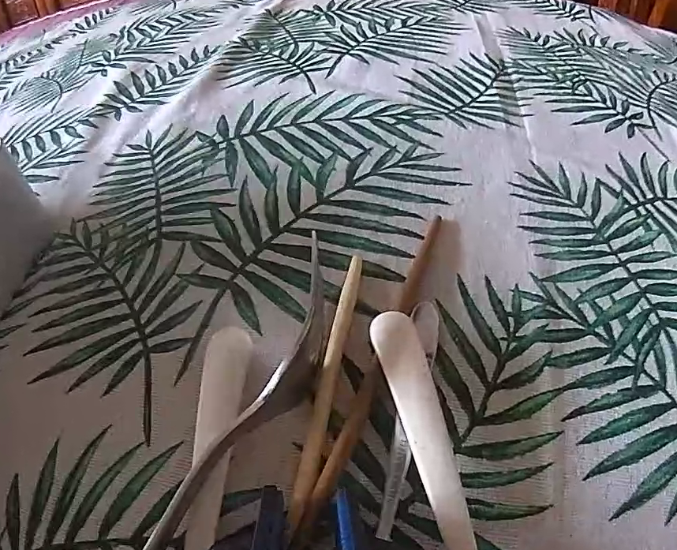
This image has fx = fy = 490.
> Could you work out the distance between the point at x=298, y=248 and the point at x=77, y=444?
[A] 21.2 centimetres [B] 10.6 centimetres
[B] 10.6 centimetres
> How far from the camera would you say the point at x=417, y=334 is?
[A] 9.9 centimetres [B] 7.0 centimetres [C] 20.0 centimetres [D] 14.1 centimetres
[D] 14.1 centimetres
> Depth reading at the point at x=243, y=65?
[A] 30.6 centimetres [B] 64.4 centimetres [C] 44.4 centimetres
[A] 30.6 centimetres
